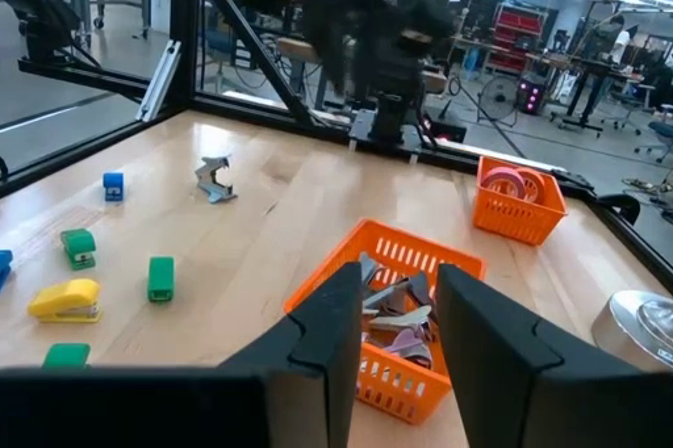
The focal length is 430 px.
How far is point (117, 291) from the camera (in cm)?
31.4
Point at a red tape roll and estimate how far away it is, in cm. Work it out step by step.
Pixel: (501, 180)
Endpoints: (485, 174), (525, 186)
Size in pixels = sqrt((525 - 485)**2 + (186 - 174)**2) = 42 px
True size ~ 5.8 cm
Depth = focal length * true size / size in pixels = 430 * 5.8 / 42 = 59.4 cm
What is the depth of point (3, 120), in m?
2.128
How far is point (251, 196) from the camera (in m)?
0.494
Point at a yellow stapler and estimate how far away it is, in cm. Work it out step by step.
Pixel: (63, 304)
Endpoints: (32, 300), (96, 300)
Size in pixels = 96 - 32 = 64 px
True size ~ 3.9 cm
Depth = focal length * true size / size in pixels = 430 * 3.9 / 64 = 26.2 cm
